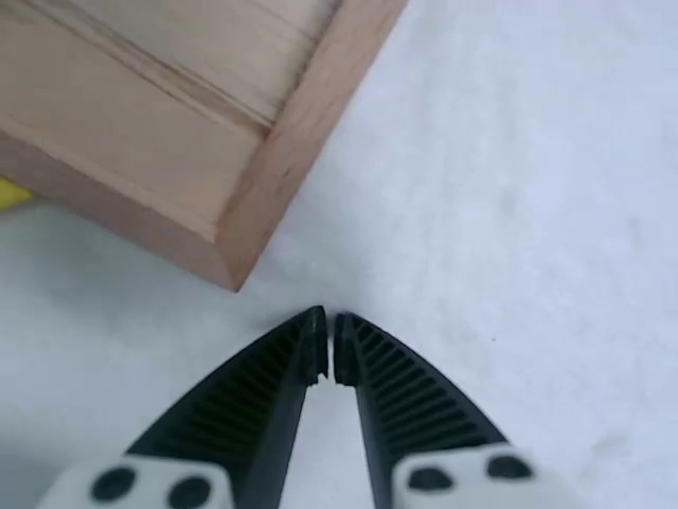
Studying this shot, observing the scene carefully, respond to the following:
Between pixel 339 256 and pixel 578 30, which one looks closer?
pixel 578 30

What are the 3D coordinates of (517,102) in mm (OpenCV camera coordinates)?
(34, -32, 100)

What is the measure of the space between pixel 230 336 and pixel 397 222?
0.05 metres

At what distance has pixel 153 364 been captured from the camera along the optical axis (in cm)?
13.1

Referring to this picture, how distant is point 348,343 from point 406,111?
2.13 inches

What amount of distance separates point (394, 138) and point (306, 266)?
3.7 cm

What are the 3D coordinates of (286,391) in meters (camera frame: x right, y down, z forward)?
(-0.014, 0.028, 0.100)

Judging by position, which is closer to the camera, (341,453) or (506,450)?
(506,450)

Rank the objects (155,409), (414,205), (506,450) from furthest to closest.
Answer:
(155,409), (414,205), (506,450)

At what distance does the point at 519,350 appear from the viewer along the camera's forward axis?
0.13m

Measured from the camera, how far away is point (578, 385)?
13.0cm

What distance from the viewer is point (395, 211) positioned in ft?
0.36

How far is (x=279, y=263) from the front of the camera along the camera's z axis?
0.12 metres

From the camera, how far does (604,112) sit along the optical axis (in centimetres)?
10.1

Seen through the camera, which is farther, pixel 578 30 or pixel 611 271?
pixel 611 271

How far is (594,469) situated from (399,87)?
0.12 metres

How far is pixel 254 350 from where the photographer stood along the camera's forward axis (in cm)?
10.8

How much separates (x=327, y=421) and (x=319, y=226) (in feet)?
0.20

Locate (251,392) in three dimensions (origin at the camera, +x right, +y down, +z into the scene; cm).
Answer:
(-2.0, 2.8, 9.6)

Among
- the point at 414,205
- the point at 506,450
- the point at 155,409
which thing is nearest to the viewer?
the point at 506,450

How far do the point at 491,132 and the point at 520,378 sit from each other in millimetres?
67

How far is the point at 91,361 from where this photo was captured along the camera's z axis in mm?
131

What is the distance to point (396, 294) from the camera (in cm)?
12.0
